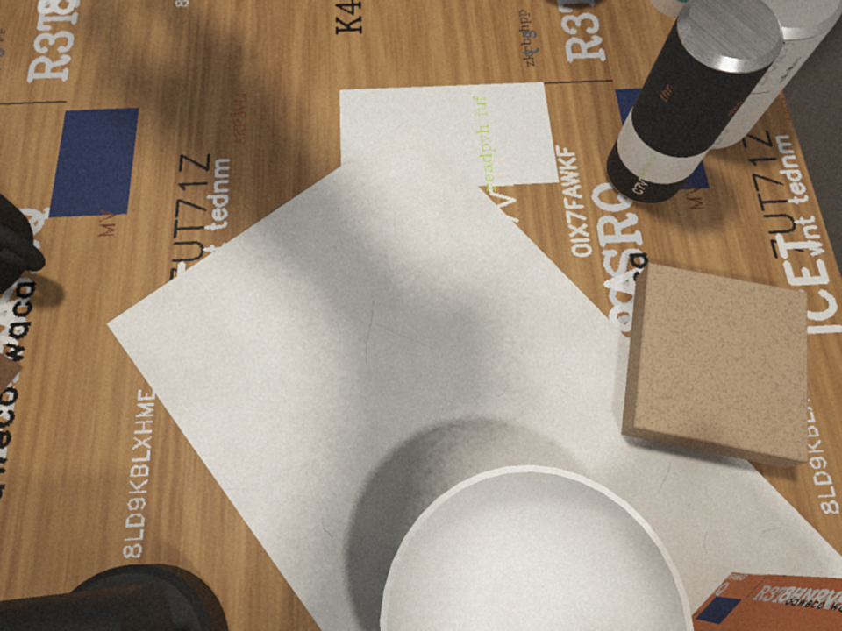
Pick the nearer of point (784, 187) and the box at (718, 366).
The box at (718, 366)
Pick the nearer of point (631, 528) and point (664, 278).
Point (631, 528)
Pick the nearer of point (352, 196) and point (132, 567).
Point (132, 567)
Estimate how far the box at (718, 366) lies from point (352, 196) in the physical scene.
25.1cm
